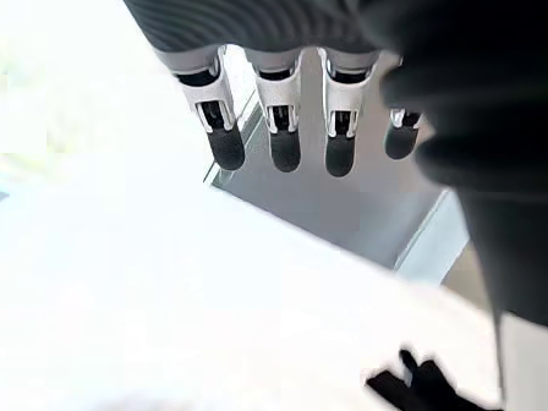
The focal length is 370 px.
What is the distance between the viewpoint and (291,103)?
0.564 feet

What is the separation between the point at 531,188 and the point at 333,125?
0.125 meters

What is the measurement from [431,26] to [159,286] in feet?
1.660

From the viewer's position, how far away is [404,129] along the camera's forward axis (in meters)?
0.195

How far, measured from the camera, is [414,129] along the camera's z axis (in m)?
0.197

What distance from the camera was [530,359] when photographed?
8.9cm

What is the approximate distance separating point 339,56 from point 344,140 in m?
0.054

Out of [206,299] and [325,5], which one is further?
[206,299]

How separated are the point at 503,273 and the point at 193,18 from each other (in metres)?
0.090

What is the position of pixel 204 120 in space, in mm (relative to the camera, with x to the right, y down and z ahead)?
(-28, -35, 156)

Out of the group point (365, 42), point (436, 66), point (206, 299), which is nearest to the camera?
point (436, 66)

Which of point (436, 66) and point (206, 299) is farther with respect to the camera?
point (206, 299)

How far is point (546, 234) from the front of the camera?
6.5 centimetres

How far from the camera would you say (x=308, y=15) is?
0.081m

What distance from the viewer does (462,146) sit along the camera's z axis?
66 millimetres

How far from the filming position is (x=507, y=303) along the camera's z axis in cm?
7.8

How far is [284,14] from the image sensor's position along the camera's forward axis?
3.24 inches

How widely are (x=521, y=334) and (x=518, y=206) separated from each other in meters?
0.038

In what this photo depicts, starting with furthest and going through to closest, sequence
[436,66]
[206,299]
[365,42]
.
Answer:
[206,299]
[365,42]
[436,66]

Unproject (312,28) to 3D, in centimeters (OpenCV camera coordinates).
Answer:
(0.9, -3.9, 8.4)

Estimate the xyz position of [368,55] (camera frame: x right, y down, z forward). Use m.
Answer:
(0.036, -0.057, 0.142)

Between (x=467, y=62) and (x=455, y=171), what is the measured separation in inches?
0.75
